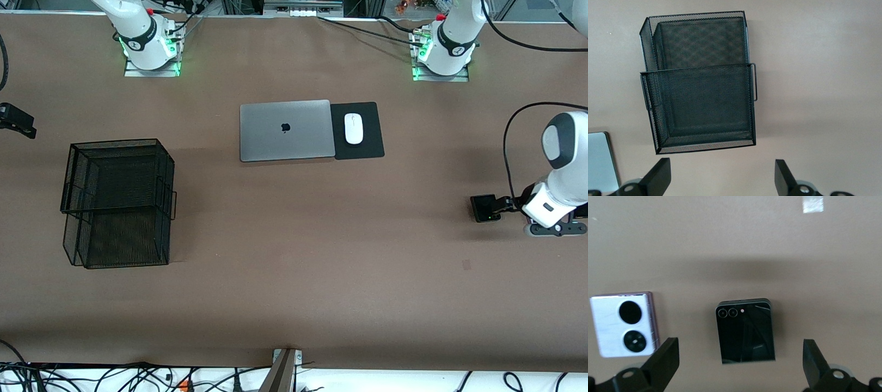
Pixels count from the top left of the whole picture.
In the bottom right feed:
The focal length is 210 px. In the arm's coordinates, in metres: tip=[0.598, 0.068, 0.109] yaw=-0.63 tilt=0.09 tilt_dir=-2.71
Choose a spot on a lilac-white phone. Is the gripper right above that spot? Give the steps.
Lilac-white phone: at (624, 325)
Where the gripper would land: (750, 299)
Error right in the image ≈ -0.167 m
Error up in the image ≈ -0.034 m
Image right, in the arm's axes = (cos(yaw), sin(yaw)) = (cos(-0.63), sin(-0.63)) = (0.808, -0.589)
Image up, in the arm's axes = (-sin(yaw), cos(yaw)) = (0.589, 0.808)
Move = error right × image right + error up × image up = -0.167 × (0.808, -0.589) + (-0.034) × (0.589, 0.808) = (-0.155, 0.071) m
Target = tip + move = (0.598, 0.068) + (-0.155, 0.071) = (0.443, 0.139) m
Distance to move = √((-0.155)² + 0.071²) = 0.170 m
Lined up (within 0.02 m)? 0.170 ≥ 0.02, so no
